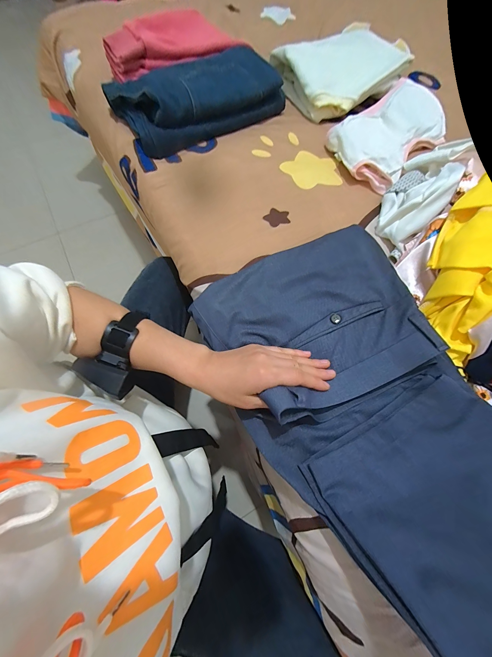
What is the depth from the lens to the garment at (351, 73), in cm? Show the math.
Edges: (285, 94), (413, 54)
Physical span across the view: about 30.0 cm
Span in pixels = sqrt((413 - 285)^2 + (94 - 54)^2) = 134 px
Focal length: about 250 px
Depth = focal length * physical span / span in pixels = 250 * 30.0 / 134 = 56.0 cm
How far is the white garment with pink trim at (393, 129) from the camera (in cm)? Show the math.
Edges: (347, 169), (434, 94)
Physical span across the view: about 22.8 cm
Span in pixels = sqrt((434 - 347)^2 + (169 - 94)^2) = 115 px
Depth = focal length * physical span / span in pixels = 250 * 22.8 / 115 = 49.6 cm
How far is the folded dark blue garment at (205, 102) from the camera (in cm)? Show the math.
Edges: (117, 118), (278, 72)
Physical span across the view: about 34.2 cm
Span in pixels = sqrt((278 - 117)^2 + (118 - 72)^2) = 167 px
Depth = focal length * physical span / span in pixels = 250 * 34.2 / 167 = 51.2 cm
